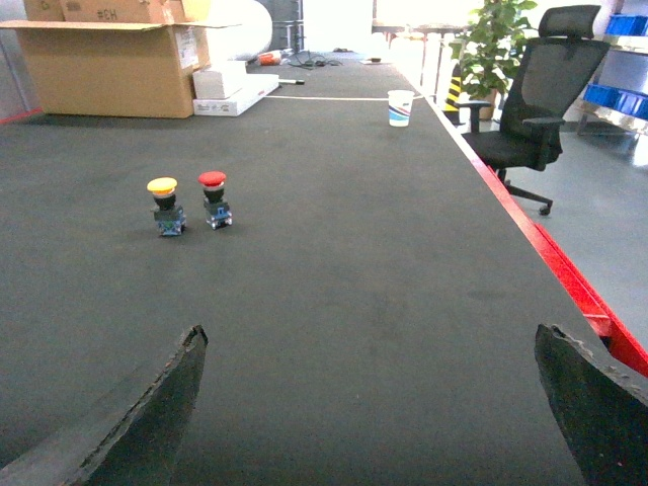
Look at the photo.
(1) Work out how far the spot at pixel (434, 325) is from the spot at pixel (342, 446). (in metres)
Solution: 0.167 metres
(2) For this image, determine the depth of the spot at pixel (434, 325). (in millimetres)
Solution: 433 millimetres
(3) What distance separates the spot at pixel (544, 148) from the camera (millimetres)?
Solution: 2139 millimetres
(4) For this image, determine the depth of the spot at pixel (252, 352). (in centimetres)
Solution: 39.9 centimetres
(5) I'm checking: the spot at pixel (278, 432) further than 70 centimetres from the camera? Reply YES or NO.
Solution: NO
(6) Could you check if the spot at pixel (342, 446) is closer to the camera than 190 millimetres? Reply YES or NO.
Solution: NO
